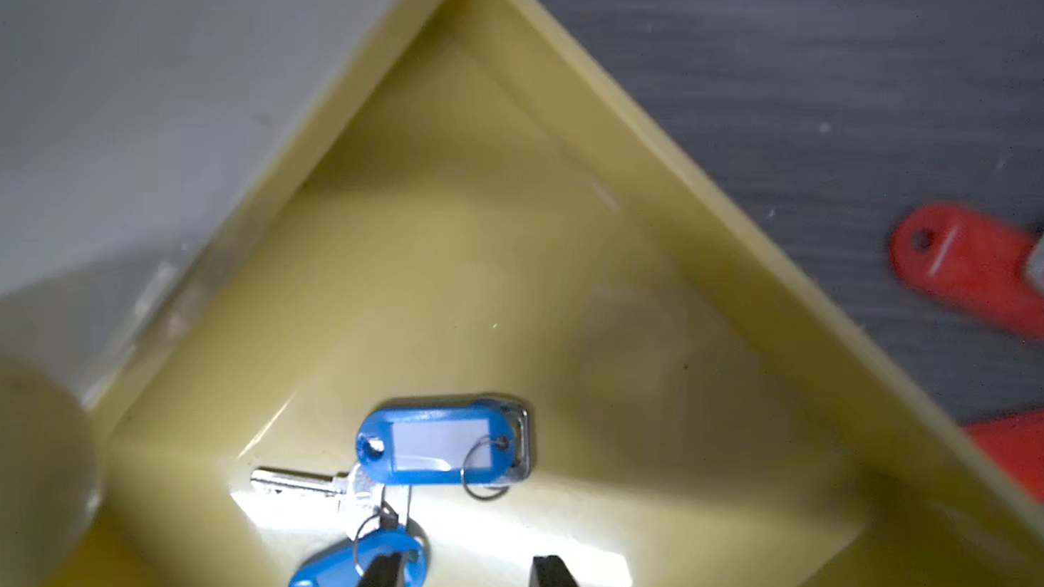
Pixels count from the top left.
- Would you mind estimating how wide the blue-tagged key at (422, 444) is?
- 23 millimeters wide.
- Estimate the camera's range to the red tag at (958, 254).
- Maybe 124 millimeters.
- What's the end-to-end length of the blue-tagged key at (422, 444)?
- 54 millimeters or so.
- Compute the depth of the blue-tagged key at (422, 444) in camera coordinates.
- It's roughly 145 millimeters from the lens.
